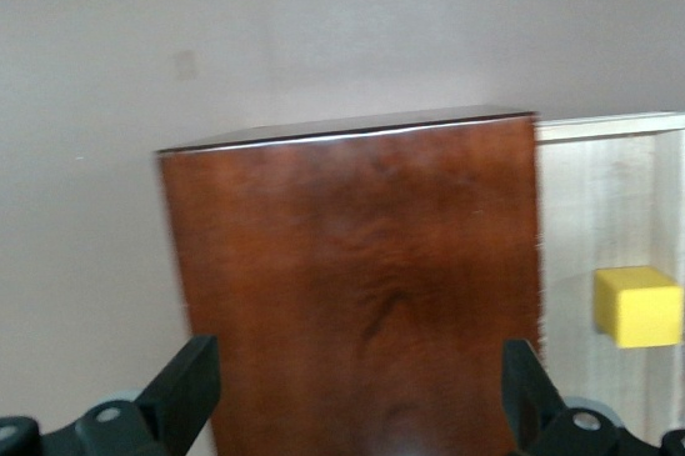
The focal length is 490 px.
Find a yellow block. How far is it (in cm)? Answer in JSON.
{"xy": [639, 304], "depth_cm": 38.3}
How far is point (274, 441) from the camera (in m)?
0.370
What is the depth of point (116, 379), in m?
0.606
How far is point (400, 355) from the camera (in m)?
0.349
